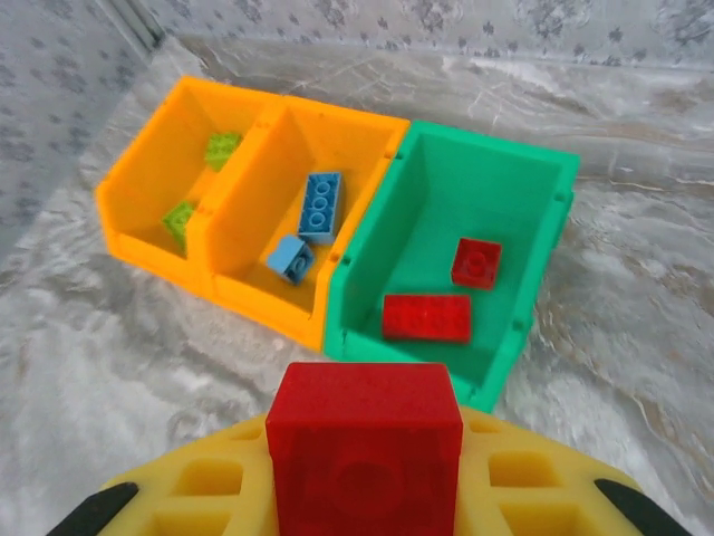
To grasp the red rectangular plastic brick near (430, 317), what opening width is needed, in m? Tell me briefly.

It measures about 0.032 meters.

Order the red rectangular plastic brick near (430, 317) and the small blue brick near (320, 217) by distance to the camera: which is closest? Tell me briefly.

Should be the red rectangular plastic brick.

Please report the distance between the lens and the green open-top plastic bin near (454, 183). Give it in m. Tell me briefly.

About 0.346 meters.

